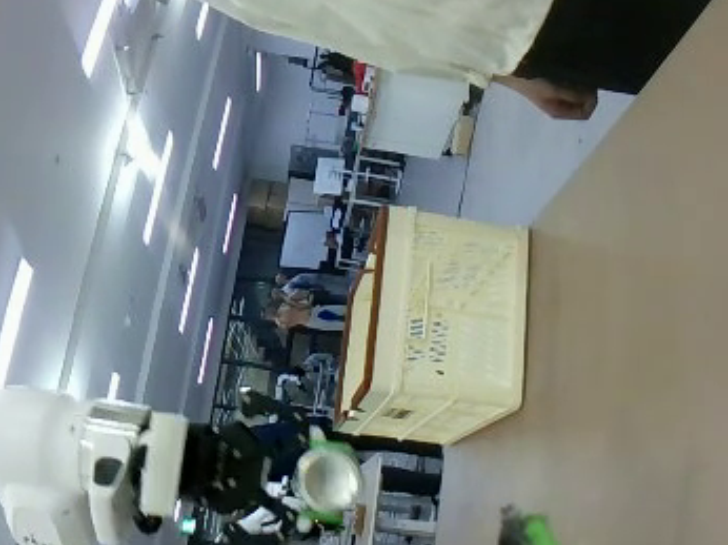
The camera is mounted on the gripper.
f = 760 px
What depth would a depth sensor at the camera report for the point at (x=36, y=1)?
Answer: Somewhere near 3.25m.
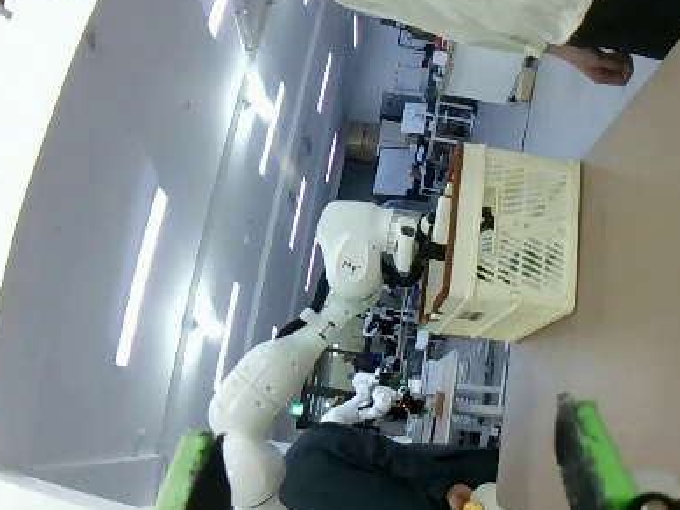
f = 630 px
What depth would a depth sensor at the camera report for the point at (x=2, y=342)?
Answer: Somewhere near 2.39m.
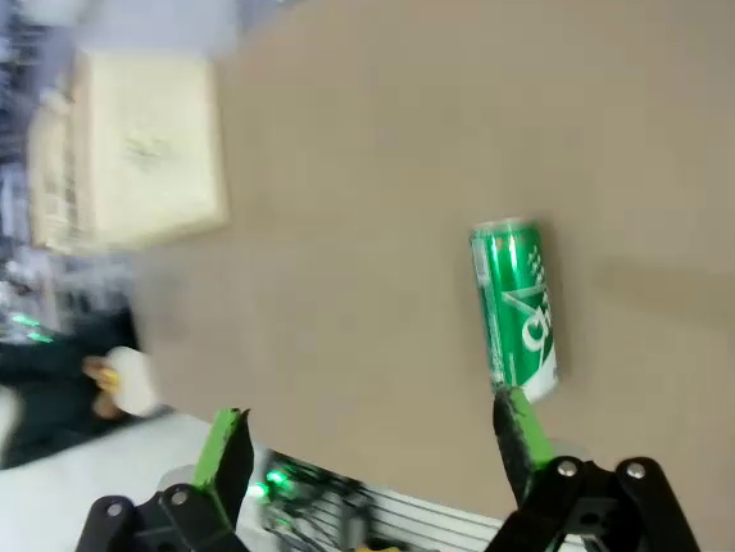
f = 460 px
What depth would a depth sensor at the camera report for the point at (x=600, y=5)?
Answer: Somewhere near 0.27m.
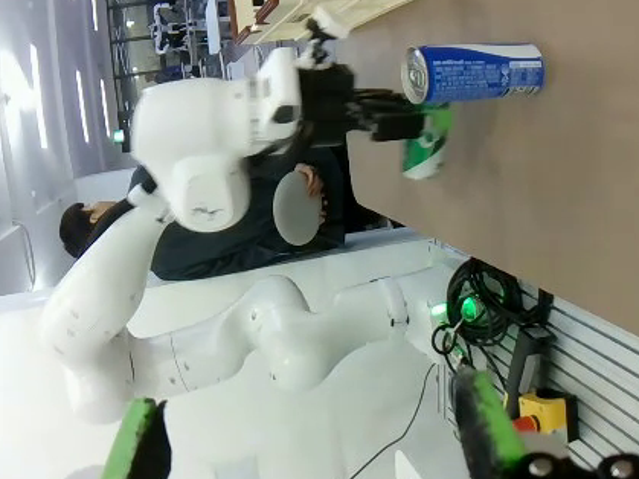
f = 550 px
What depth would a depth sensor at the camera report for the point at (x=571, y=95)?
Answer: Somewhere near 0.46m.
